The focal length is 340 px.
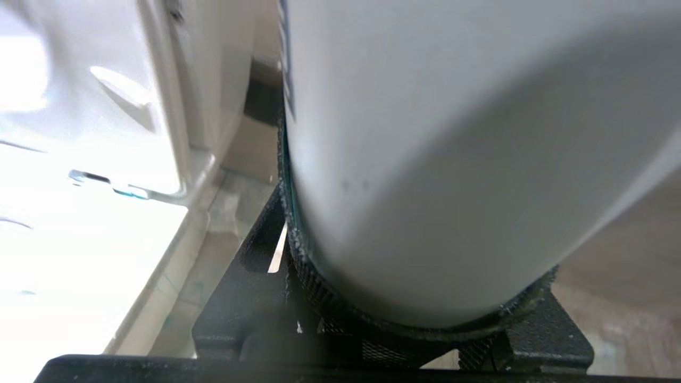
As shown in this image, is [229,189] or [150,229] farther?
[229,189]

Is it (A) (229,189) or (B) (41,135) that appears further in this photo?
(A) (229,189)

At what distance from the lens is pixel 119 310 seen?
0.351 meters

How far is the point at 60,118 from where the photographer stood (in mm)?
322

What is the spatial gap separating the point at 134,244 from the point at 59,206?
90 millimetres

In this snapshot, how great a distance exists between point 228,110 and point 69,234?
24.2 centimetres

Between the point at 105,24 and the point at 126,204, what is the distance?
8.72 inches

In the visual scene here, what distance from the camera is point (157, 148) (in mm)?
345

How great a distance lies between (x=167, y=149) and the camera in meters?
0.346

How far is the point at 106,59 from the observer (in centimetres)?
27.1

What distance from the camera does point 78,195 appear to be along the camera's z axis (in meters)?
0.389

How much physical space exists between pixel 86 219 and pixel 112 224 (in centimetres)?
2.5

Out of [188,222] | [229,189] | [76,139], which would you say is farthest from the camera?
[229,189]

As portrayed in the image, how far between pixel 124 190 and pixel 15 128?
11.1 cm

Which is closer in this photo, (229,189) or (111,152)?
(111,152)

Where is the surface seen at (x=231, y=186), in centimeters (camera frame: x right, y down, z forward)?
(-32.4, -1.6, 99.8)

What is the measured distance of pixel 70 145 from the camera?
13.82 inches

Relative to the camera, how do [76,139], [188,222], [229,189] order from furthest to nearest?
1. [229,189]
2. [188,222]
3. [76,139]

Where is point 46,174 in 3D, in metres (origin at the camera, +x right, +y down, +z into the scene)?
(-0.340, -0.019, 0.390)

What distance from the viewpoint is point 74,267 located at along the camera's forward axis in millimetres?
350

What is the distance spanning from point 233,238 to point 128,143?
580mm

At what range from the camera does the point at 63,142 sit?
13.74 inches

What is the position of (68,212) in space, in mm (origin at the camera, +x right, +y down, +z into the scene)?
(-304, 23, 377)
